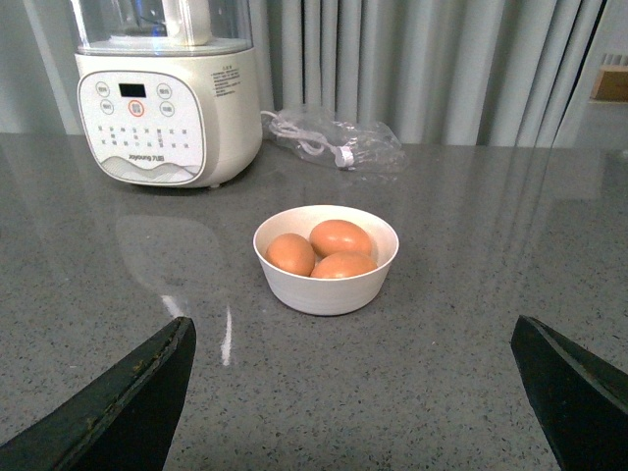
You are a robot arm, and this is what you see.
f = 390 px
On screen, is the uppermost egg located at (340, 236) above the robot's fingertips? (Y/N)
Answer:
Y
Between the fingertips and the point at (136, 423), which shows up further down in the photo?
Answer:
the point at (136, 423)
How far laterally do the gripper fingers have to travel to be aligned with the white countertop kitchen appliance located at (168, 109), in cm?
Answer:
17.3 centimetres left
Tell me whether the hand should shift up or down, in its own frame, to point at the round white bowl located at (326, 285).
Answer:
down
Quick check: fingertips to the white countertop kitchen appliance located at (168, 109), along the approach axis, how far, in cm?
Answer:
~37.1 centimetres
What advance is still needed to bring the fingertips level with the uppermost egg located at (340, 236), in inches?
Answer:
~8.7 inches
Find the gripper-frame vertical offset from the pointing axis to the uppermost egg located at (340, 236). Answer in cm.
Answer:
9.8 centimetres down
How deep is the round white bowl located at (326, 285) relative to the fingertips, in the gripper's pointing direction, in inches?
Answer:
~5.8 inches
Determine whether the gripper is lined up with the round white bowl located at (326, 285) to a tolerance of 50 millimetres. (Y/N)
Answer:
N
